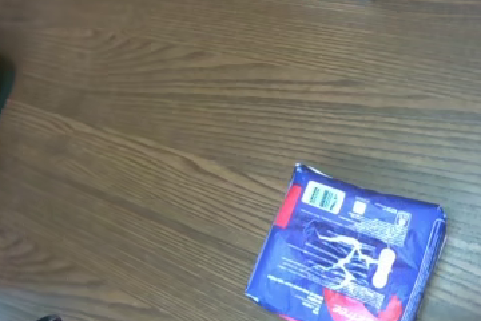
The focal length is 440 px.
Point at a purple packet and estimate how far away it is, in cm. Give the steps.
Pixel: (349, 254)
Endpoints: (271, 230), (423, 288)
Apparent size = sqrt((423 - 271)**2 + (288 - 230)**2) = 163 px
True size ~ 12.5 cm
Distance = focal length * true size / apparent size = 440 * 12.5 / 163 = 33.7 cm
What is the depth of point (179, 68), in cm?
51.2
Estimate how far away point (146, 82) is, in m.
0.525
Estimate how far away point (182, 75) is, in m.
0.507
